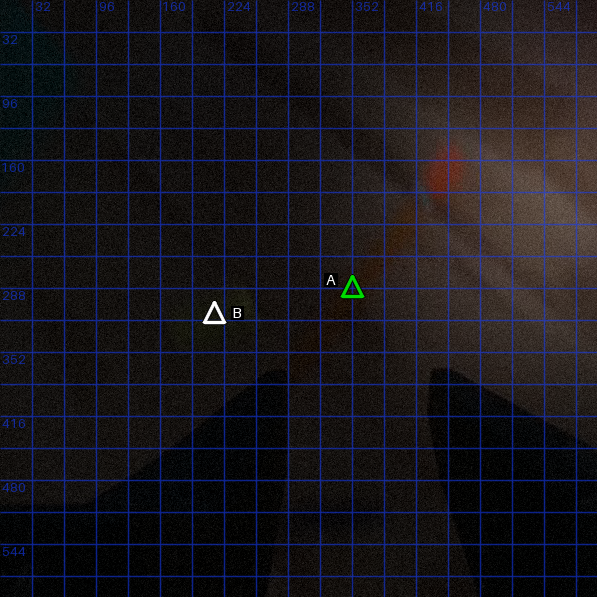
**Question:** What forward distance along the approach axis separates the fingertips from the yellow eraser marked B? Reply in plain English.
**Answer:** 173mm.

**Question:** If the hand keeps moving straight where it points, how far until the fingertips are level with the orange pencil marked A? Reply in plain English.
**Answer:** Something like 158mm.

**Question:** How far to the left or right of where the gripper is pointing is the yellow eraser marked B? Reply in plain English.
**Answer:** From here, 64mm left.

